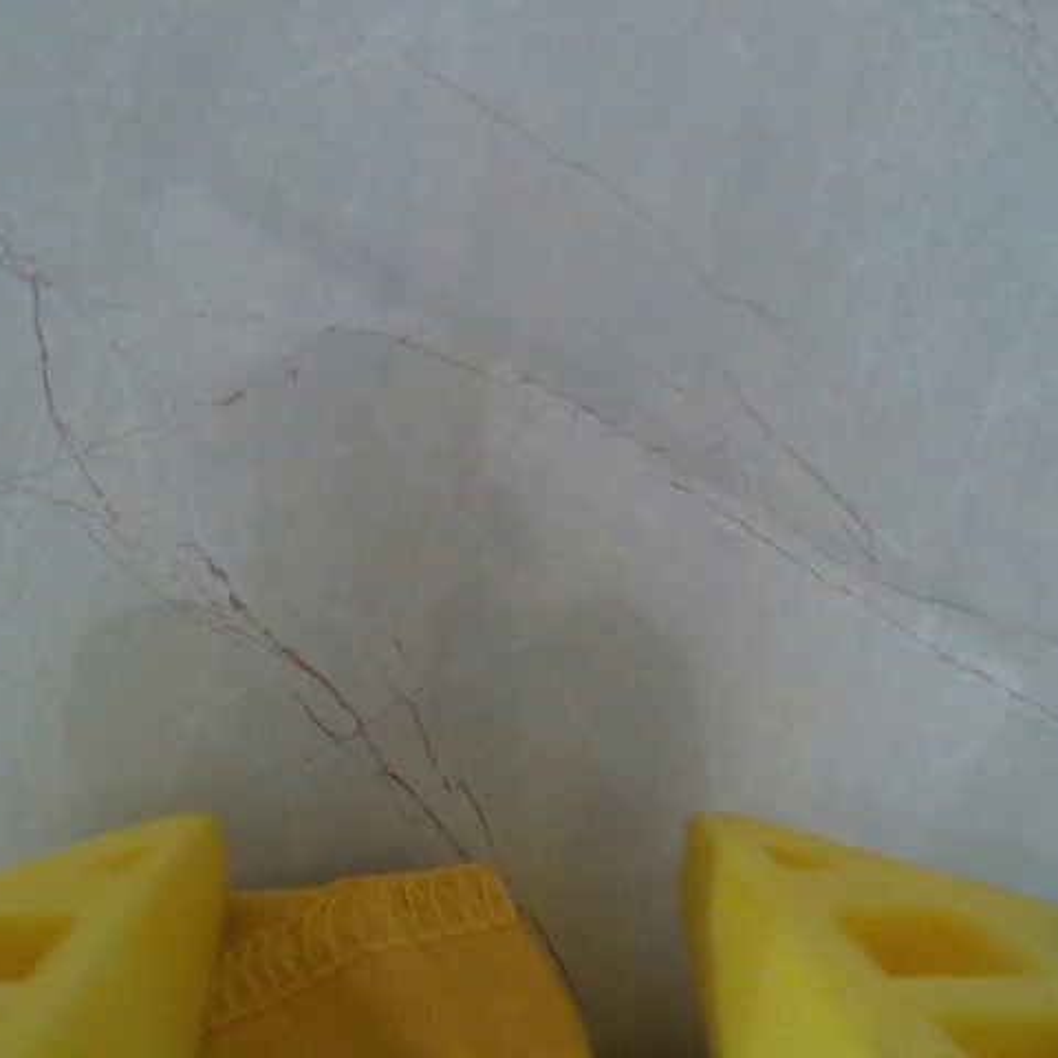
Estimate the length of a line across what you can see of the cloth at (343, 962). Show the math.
True size ≈ 3.4 cm
Endpoints: (221, 962), (547, 962)
Size in pixels = 547 - 221 = 326 px
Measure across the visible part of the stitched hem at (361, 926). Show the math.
True size ≈ 3.0 cm
Endpoints: (216, 978), (497, 879)
Size in pixels = √((497 - 216)² + (978 - 879)²) = 298 px
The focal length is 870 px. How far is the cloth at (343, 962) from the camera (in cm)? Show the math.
Distance from the camera = focal length · true size / size in pixels = 870 · 3.4 / 326 = 9.1 cm
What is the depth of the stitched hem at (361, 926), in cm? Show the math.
Distance from the camera = focal length · true size / size in pixels = 870 · 3.0 / 298 = 8.8 cm
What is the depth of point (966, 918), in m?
0.066
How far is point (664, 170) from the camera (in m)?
0.095
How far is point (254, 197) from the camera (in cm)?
9.1
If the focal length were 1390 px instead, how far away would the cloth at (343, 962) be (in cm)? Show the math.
Distance from the camera = focal length · true size / size in pixels = 1390 · 3.4 / 326 = 14.5 cm
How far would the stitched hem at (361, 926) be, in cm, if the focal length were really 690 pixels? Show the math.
Distance from the camera = focal length · true size / size in pixels = 690 · 3.0 / 298 = 6.9 cm
